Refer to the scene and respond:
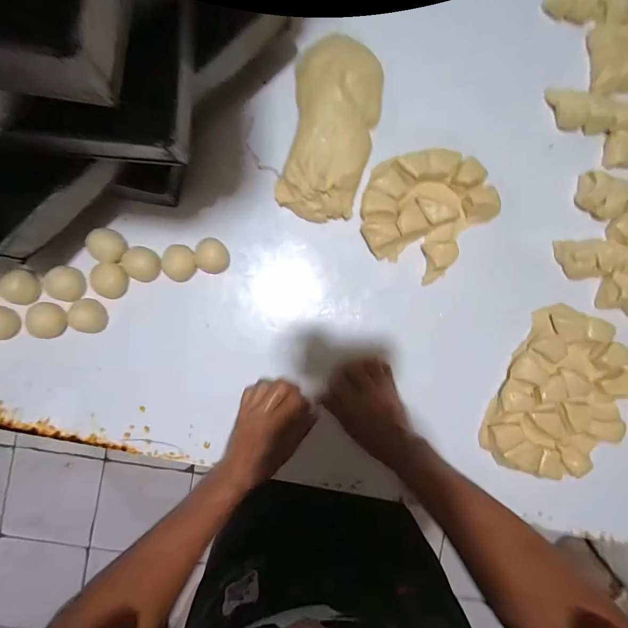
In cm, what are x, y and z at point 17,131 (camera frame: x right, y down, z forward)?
(-26.8, -16.5, 32.9)

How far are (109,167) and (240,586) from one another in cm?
52.1

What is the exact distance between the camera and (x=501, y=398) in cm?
51.3

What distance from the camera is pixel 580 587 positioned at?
0.300 m

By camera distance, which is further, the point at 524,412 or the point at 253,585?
the point at 524,412

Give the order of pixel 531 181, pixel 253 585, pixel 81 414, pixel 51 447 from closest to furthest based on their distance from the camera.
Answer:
1. pixel 253 585
2. pixel 81 414
3. pixel 531 181
4. pixel 51 447

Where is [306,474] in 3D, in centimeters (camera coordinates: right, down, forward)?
(-1.0, 23.1, 52.2)

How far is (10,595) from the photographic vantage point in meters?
1.252

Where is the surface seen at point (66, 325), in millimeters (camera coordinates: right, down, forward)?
(-333, 16, 490)

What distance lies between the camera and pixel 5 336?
0.486m

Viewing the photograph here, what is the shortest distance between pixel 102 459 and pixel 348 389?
120.0 cm

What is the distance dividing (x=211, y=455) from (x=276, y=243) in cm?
31.2

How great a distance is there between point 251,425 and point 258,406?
2.5cm

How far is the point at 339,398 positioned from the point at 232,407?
15.7 cm

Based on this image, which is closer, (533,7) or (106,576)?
(106,576)

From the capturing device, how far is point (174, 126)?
1.108 feet

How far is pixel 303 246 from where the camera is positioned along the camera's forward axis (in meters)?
0.516

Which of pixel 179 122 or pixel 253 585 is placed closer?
pixel 179 122

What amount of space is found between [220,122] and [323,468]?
0.508 metres

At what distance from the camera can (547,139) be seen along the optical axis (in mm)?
536

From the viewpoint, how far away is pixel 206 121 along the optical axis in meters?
0.497

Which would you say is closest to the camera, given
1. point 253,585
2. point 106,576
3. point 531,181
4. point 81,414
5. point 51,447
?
point 106,576

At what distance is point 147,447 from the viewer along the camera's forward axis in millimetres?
503
